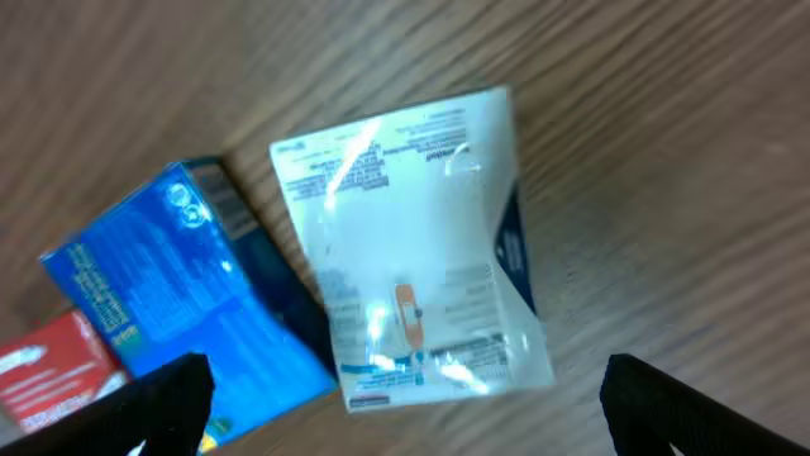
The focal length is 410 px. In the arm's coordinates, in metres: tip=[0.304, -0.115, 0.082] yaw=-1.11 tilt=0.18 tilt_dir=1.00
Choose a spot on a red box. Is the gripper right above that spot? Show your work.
Red box: pixel (51, 369)
Spot straight below the gripper: (415, 285)
Gap right in the image ~ -0.169 m
Gap up in the image ~ -0.057 m
Image right, in the arm's axes = (cos(yaw), sin(yaw)) = (cos(-1.11), sin(-1.11)) = (0.445, -0.896)
Image up, in the arm's axes = (-sin(yaw), cos(yaw)) = (0.896, 0.445)
Move = gap right * image right + gap up * image up = -0.169 * (0.445, -0.896) + (-0.057) * (0.896, 0.445) = (-0.126, 0.126) m
Target = tip + move = (0.304, -0.115) + (-0.126, 0.126) = (0.178, 0.011) m
Length of the move = sqrt((-0.126)**2 + 0.126**2) = 0.178 m
Lined up (within 0.02 m)? 0.178 >= 0.02, so no
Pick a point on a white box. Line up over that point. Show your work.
White box: pixel (418, 241)
Spot straight below the gripper: (415, 285)
Gap right in the image ~ 0.001 m
Gap up in the image ~ 0.016 m
Image right, in the arm's axes = (cos(yaw), sin(yaw)) = (cos(-1.11), sin(-1.11)) = (0.445, -0.896)
Image up, in the arm's axes = (-sin(yaw), cos(yaw)) = (0.896, 0.445)
Move = gap right * image right + gap up * image up = 0.001 * (0.445, -0.896) + 0.016 * (0.896, 0.445) = (0.015, 0.006) m
Target = tip + move = (0.304, -0.115) + (0.015, 0.006) = (0.319, -0.109) m
Length of the move = sqrt(0.015**2 + 0.006**2) = 0.016 m
Already lined up (within 0.02 m)? 0.016 < 0.02, so yes
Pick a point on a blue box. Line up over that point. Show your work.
Blue box: pixel (179, 291)
Spot straight below the gripper: (415, 285)
Gap right in the image ~ -0.097 m
Gap up in the image ~ -0.012 m
Image right, in the arm's axes = (cos(yaw), sin(yaw)) = (cos(-1.11), sin(-1.11)) = (0.445, -0.896)
Image up, in the arm's axes = (-sin(yaw), cos(yaw)) = (0.896, 0.445)
Move = gap right * image right + gap up * image up = -0.097 * (0.445, -0.896) + (-0.012) * (0.896, 0.445) = (-0.054, 0.082) m
Target = tip + move = (0.304, -0.115) + (-0.054, 0.082) = (0.250, -0.033) m
Length of the move = sqrt((-0.054)**2 + 0.082**2) = 0.098 m
Already lined up (within 0.02 m)? 0.098 >= 0.02, so no
